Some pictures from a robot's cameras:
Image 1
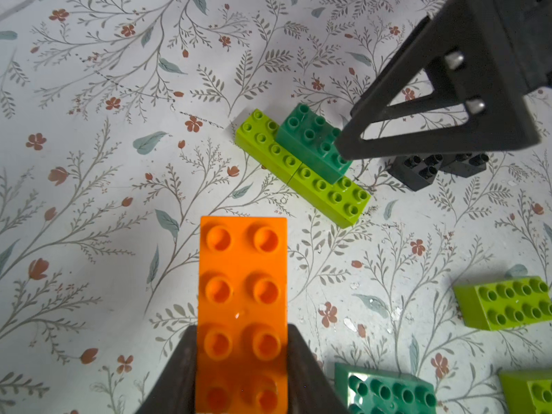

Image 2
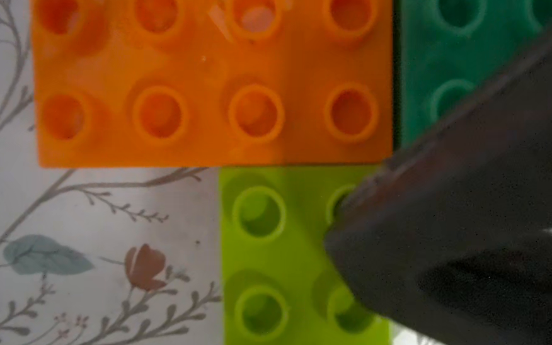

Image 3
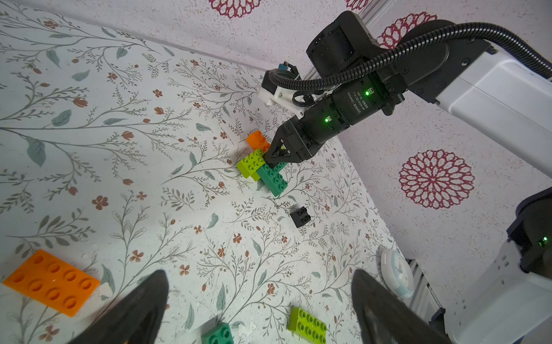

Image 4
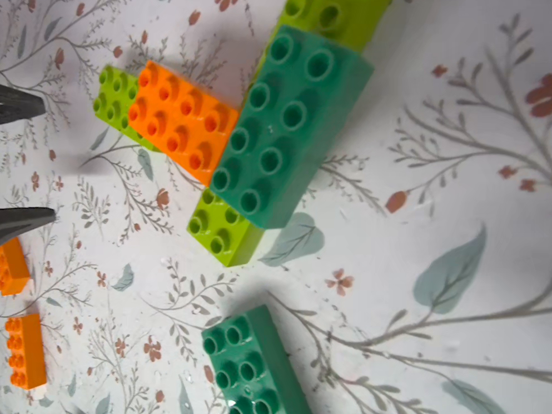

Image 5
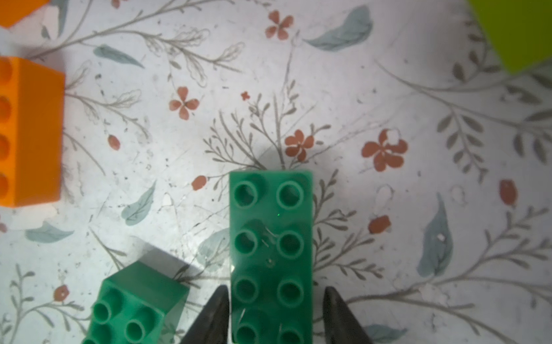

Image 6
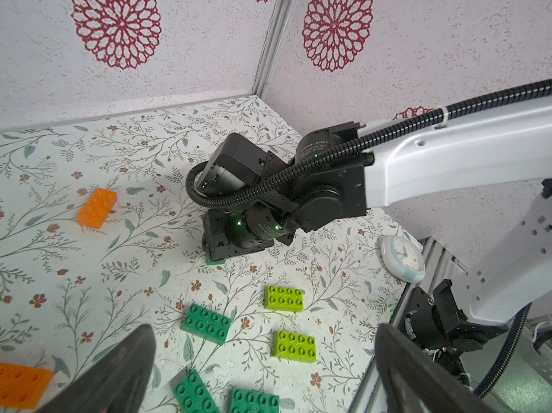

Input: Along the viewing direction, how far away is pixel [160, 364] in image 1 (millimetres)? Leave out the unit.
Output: 161
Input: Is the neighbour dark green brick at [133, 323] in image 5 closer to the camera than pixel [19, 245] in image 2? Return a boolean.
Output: True
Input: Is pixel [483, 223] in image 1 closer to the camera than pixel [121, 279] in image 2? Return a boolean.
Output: False
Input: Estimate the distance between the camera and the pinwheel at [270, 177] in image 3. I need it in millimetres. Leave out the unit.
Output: 386
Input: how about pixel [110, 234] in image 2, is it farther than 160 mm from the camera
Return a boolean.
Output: False
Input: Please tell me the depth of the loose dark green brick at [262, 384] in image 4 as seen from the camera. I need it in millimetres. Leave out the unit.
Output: 171
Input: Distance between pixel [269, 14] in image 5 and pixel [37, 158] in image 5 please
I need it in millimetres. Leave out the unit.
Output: 128
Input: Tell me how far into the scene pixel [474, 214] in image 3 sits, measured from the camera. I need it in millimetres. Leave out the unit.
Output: 540
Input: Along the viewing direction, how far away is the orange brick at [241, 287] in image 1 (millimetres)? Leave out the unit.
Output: 78
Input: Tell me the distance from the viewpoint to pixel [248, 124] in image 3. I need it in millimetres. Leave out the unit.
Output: 472
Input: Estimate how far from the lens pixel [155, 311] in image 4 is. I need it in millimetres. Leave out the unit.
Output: 230
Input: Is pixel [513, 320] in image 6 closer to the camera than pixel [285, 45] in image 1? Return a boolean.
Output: False
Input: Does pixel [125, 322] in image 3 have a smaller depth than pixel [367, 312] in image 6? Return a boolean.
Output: True
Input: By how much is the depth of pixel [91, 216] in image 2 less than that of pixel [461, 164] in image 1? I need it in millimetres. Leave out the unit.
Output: 134
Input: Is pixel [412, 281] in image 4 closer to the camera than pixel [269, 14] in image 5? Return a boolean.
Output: False
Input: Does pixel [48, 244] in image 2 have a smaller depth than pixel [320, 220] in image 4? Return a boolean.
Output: True
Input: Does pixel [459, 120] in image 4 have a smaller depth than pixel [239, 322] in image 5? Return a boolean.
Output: False
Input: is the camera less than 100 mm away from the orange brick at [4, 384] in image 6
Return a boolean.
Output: False
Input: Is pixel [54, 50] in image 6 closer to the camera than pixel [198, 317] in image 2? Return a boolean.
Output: False
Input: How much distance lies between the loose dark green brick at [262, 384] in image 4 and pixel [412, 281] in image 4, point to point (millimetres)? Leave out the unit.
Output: 75
